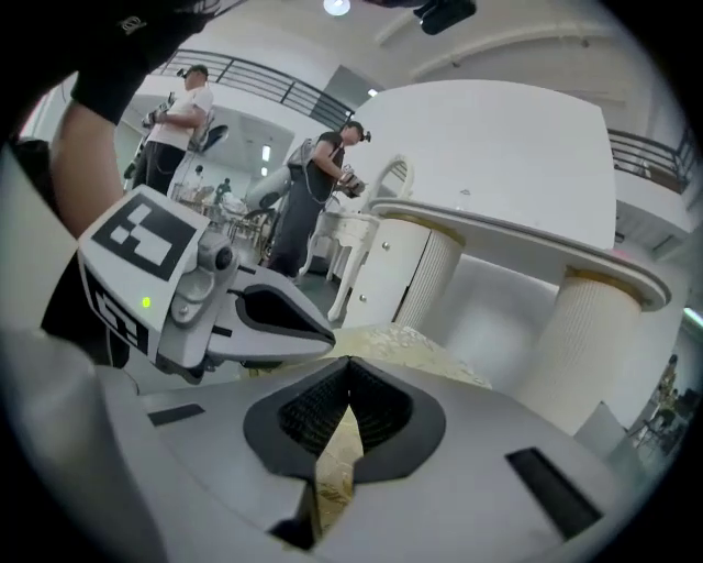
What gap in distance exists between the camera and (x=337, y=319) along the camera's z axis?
4.004ft

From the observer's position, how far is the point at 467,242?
571mm

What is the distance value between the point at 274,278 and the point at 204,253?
0.066m

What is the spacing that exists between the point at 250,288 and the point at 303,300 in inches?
1.97

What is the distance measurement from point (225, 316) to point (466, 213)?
0.542m

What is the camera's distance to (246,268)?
0.443 ft

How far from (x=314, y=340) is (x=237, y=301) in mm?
71

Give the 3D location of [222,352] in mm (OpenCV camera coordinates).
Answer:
(-85, 47, 87)

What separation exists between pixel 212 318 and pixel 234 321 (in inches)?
0.63

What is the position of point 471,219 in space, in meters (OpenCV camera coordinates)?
(0.330, -0.169, 0.387)

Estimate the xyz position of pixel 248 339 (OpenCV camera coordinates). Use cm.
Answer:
(-7.4, 4.2, 10.4)

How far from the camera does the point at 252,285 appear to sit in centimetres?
12.9

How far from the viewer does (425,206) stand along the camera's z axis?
451mm

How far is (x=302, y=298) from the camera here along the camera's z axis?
158 millimetres

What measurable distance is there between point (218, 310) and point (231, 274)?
0.107 feet

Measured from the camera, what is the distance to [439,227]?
1.716 ft

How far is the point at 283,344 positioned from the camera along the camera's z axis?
0.389ft

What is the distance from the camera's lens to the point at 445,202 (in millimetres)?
795

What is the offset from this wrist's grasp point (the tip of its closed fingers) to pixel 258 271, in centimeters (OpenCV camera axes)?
(-8.0, -6.2, 3.6)
